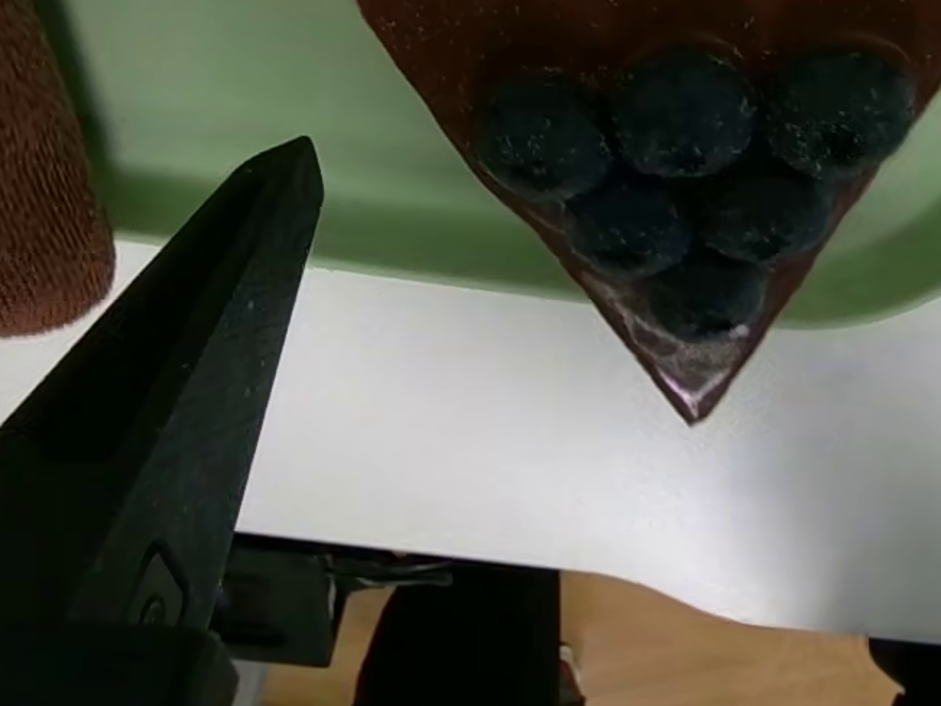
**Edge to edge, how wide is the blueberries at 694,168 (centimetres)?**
1.5cm.

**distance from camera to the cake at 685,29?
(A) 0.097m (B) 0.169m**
(A)

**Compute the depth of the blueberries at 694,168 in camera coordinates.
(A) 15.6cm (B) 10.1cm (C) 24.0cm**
(B)

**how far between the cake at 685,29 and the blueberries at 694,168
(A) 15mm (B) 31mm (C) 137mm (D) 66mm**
(A)

